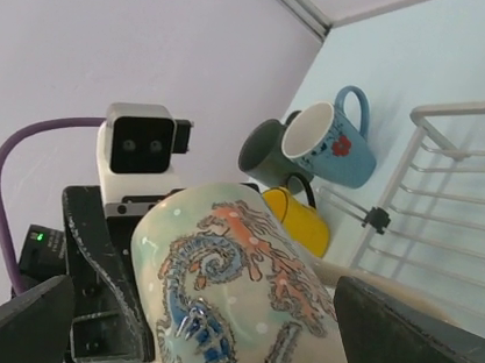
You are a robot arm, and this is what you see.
Q: Would a straight-line move of 59 centimeters from the gripper's fingertips be too short to reach the blue cup?
(a) No (b) Yes
A: a
Q: quick one: does the blue cup move right or left to get to the rack @ [477, 199]?
(a) left (b) right
A: b
Q: Compared with the blue cup, is the rack @ [477, 199] down or up in the picture?
(a) down (b) up
A: a
